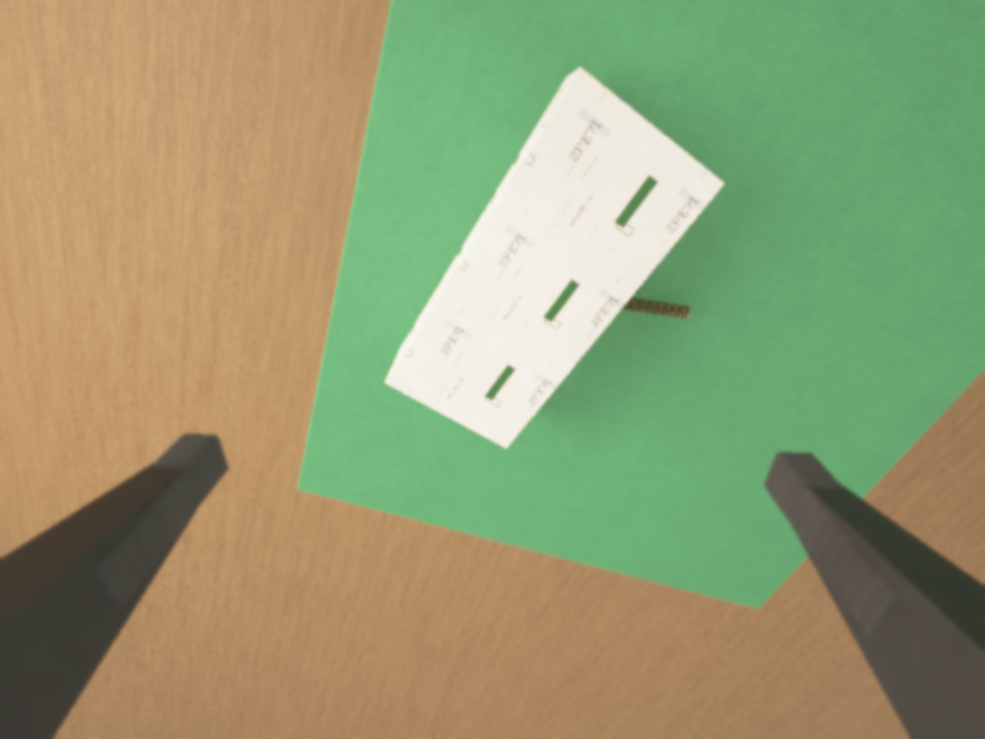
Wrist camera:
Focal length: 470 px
1. Along the approach vector, what's the offset from the TCP to the bolt near 656,308? Measure in cm.
Around 29.9 cm
2. Along the approach vector, what's the offset from the TCP to the box near 551,260? Measure in cm.
Around 24.6 cm
3. Along the approach vector, what's the offset from the TCP to the surface at 697,206? Measure in cm.
Around 24.8 cm
4. Along the approach vector, what's the offset from the TCP to the surface at 920,33? Measure in cm.
Around 31.7 cm
5. Along the approach vector, what's the offset from the TCP to the surface at 637,266? Measure in cm.
Around 24.7 cm
6. Does the end effector need a leftward or rightward shift to align with the bolt near 656,308?
Right
7. Please give the horizontal and the vertical move that line up the jaws with the surface at 697,206. Measure in cm.
Right: 12.7 cm, up: 0.8 cm
8. With a tolerance of 3 cm, is the gripper pointed at the box near 551,260?
Nope
